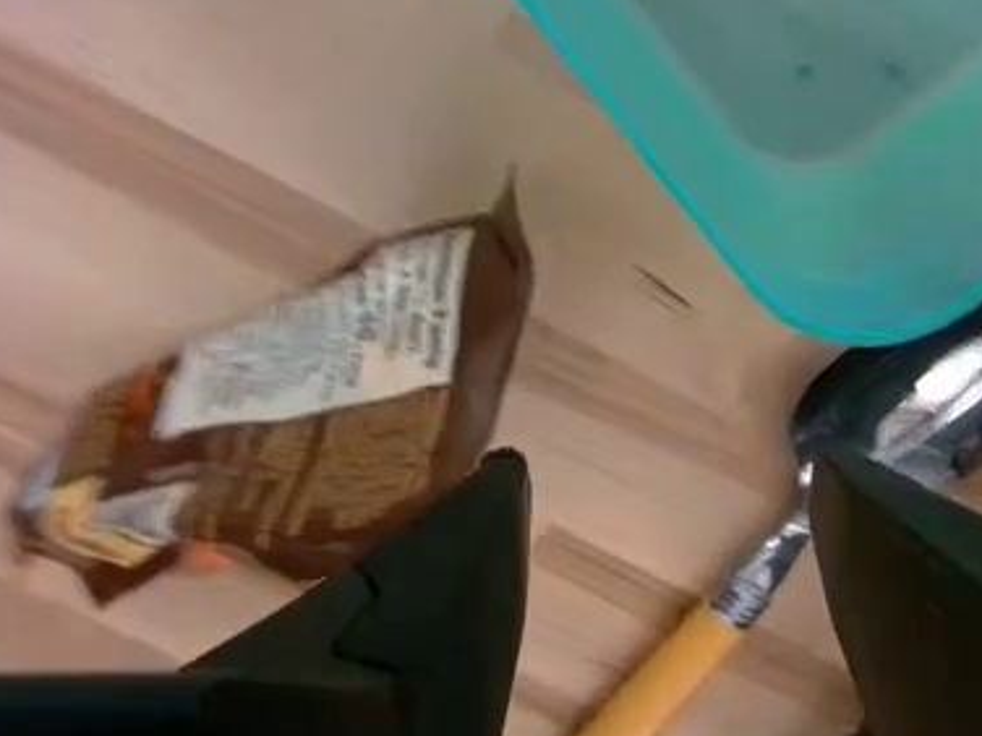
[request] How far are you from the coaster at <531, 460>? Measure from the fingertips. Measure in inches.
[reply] Not in view.
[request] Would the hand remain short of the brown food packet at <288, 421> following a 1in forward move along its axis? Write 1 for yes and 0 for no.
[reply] 1
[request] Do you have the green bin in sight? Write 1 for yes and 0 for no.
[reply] 1
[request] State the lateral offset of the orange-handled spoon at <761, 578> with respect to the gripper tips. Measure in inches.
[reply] Right 1.0in.
